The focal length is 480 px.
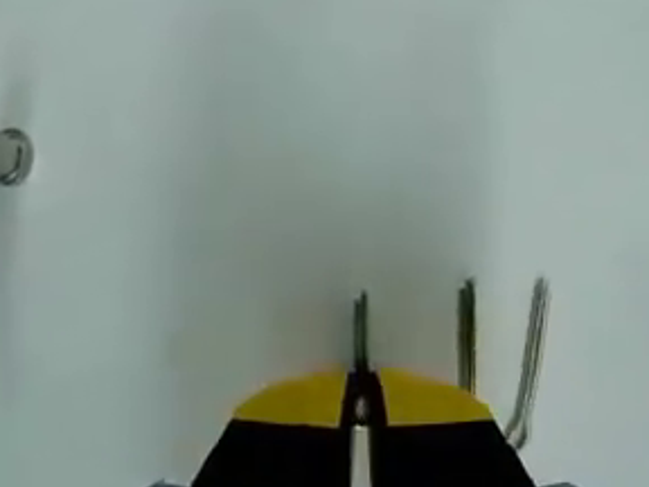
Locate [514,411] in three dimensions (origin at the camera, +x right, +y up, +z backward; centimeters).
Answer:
(5.5, -5.1, -12.8)

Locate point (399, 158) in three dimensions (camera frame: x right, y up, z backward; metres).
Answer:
(0.021, 0.023, -0.128)

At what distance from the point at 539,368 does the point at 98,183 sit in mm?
140

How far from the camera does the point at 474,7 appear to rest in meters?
0.127

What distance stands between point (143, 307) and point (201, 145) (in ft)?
0.163

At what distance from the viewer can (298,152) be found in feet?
0.423

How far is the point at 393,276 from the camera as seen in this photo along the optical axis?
0.422ft

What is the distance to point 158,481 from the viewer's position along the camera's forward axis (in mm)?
132

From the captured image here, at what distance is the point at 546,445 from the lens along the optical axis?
0.420 ft

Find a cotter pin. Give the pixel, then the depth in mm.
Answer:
(359,334), 129 mm

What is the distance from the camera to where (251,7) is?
12.9 centimetres

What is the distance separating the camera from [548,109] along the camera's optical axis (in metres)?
0.126

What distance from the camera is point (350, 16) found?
0.419ft

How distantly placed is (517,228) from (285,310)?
0.223ft
